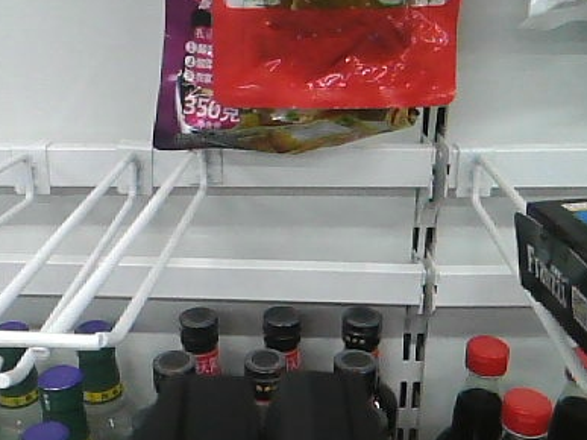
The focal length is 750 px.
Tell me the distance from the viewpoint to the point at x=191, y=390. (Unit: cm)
Close to 10.7 centimetres.
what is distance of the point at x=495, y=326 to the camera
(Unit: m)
The camera is 0.627 metres from the point at x=495, y=326.
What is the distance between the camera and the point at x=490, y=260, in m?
Roughly 0.604 metres from the viewpoint.
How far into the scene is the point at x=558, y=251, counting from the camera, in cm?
Depth: 27.3 centimetres.
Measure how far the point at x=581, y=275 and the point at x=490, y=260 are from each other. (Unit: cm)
Around 35.4 centimetres.
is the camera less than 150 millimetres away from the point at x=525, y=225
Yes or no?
no
